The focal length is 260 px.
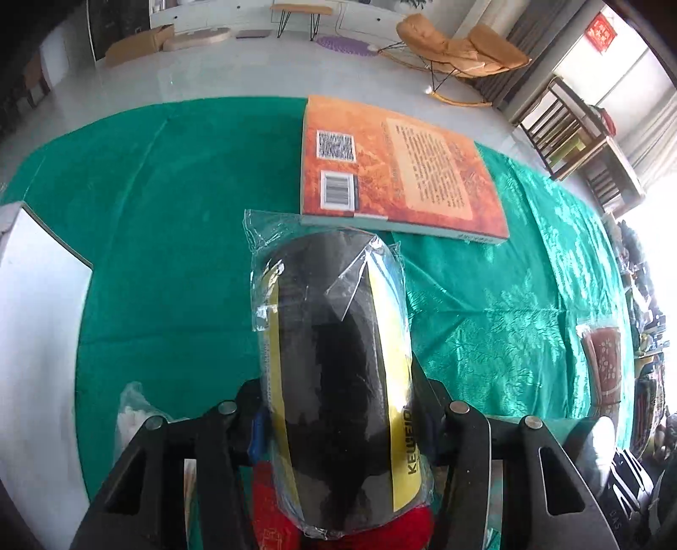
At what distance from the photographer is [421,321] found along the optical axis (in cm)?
19.4

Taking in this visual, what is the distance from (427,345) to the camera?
0.19 metres

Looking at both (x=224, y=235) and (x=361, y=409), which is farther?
(x=224, y=235)

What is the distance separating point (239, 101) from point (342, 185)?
18.7 cm

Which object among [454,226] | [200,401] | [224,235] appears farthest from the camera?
[454,226]

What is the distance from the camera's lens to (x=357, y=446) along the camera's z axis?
0.07 m

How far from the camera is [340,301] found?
93mm

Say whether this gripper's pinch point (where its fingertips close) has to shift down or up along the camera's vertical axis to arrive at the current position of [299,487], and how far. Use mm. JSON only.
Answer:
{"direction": "down", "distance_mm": 33}

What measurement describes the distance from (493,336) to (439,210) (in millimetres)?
123

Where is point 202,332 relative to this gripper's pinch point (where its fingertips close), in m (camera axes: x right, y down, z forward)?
(-0.093, -0.007, 0.026)

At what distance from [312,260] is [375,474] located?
0.08 metres

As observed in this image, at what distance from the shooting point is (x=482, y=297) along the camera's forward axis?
217mm

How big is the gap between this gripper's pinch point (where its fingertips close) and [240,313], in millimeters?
80

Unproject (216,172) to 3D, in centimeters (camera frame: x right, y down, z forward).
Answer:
(-11.1, -10.4, 19.4)

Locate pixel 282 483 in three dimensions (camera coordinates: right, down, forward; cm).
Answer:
(-2.1, 7.0, 7.3)

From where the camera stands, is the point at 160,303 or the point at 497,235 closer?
the point at 160,303

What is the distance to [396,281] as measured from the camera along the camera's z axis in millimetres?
106

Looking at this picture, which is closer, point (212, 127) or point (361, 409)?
point (361, 409)

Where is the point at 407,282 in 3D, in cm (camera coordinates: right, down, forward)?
(5.1, -0.6, 20.0)

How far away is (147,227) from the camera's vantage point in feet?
0.54

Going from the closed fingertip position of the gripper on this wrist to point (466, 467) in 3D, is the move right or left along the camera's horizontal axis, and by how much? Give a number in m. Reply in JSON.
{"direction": "right", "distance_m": 0.034}

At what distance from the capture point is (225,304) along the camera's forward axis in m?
0.17

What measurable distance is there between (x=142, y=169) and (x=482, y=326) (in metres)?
0.35

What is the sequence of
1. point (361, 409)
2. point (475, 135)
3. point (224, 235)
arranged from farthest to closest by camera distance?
point (475, 135), point (224, 235), point (361, 409)

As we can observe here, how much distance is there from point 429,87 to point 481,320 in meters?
1.78

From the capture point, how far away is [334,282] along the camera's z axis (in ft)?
0.31

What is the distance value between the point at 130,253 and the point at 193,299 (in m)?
0.07
